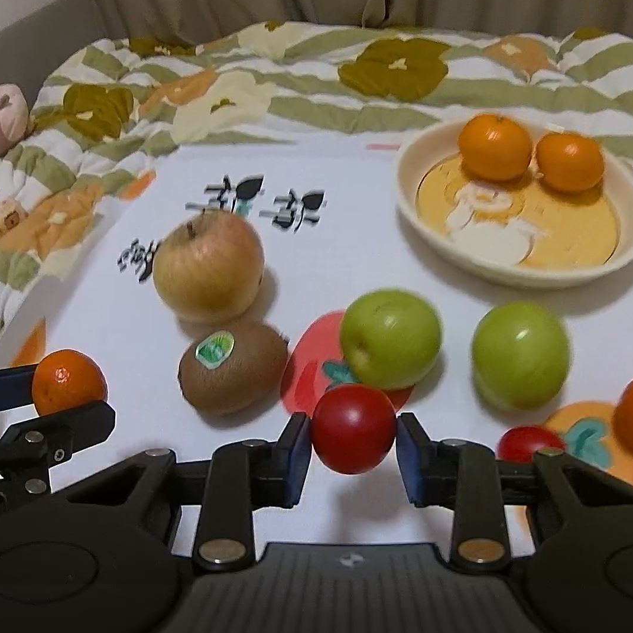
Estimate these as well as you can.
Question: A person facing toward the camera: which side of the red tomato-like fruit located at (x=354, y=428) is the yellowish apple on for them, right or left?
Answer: right

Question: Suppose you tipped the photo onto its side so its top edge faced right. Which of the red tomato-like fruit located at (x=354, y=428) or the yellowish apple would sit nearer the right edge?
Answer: the yellowish apple

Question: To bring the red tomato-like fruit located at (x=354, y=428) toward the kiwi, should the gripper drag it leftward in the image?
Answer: yes

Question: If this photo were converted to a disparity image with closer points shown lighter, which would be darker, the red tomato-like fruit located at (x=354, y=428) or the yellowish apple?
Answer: the yellowish apple

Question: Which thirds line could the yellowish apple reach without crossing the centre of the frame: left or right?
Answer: left

